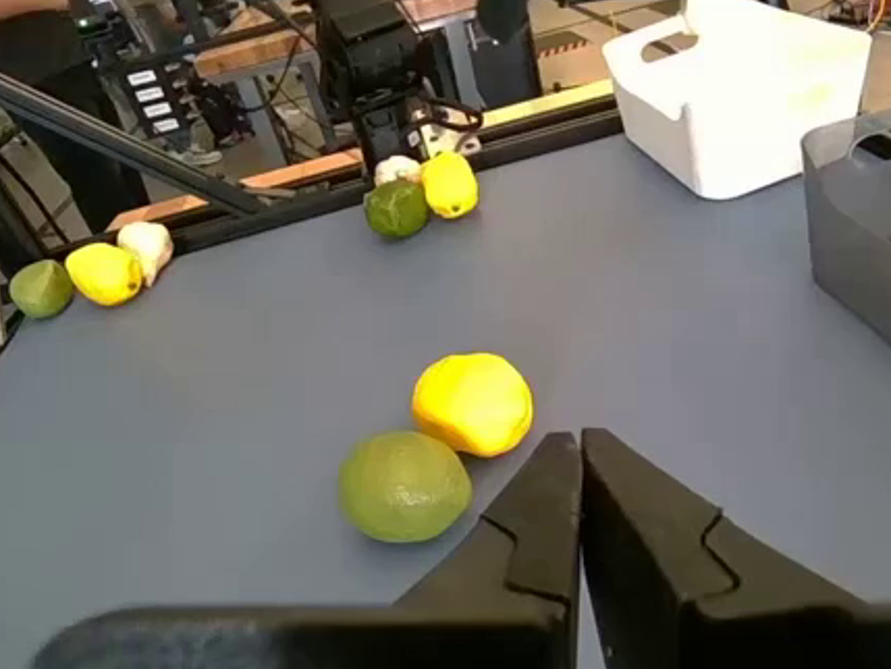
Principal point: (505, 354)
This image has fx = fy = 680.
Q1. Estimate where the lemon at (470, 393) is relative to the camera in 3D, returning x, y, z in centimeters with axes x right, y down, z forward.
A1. (-1.5, 1.8, 31.8)

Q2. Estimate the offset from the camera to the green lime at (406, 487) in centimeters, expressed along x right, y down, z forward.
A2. (-4.1, 5.6, 28.7)

